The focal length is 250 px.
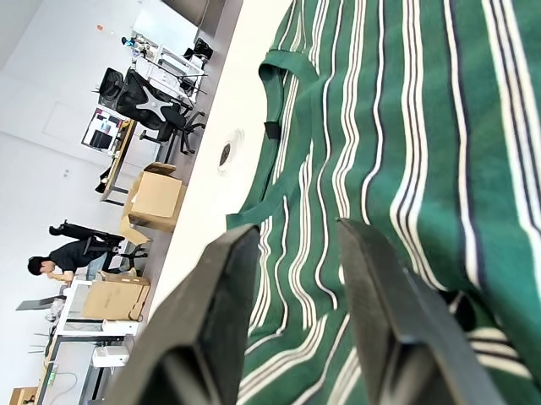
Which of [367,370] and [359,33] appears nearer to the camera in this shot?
[367,370]

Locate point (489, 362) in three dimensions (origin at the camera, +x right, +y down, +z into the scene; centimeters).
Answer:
(6.8, 4.8, 8.2)

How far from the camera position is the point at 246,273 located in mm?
79

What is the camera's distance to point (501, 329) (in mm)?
84

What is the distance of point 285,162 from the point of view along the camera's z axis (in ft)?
0.776

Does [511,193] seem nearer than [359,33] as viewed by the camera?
Yes

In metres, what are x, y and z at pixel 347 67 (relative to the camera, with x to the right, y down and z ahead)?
(0.049, -0.110, 0.189)

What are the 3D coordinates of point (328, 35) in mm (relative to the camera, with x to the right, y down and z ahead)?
(42, -157, 223)

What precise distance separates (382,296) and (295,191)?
0.507 feet

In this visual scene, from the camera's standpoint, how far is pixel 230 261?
0.069 metres

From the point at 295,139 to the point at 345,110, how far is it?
0.208 feet

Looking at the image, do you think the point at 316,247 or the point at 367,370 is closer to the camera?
the point at 367,370

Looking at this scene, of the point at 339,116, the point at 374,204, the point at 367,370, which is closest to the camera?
the point at 367,370

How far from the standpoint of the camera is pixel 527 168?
0.302 feet

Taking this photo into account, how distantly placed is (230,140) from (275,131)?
12.8cm

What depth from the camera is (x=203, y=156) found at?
0.446 metres

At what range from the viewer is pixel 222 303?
0.062m

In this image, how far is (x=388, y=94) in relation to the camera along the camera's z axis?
14.8 centimetres

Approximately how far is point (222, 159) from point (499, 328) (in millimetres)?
350

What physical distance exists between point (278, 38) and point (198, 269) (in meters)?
0.356

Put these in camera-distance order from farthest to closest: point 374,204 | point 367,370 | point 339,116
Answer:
1. point 339,116
2. point 374,204
3. point 367,370

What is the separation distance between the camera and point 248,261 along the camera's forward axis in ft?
0.271

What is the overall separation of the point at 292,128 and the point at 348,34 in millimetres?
82
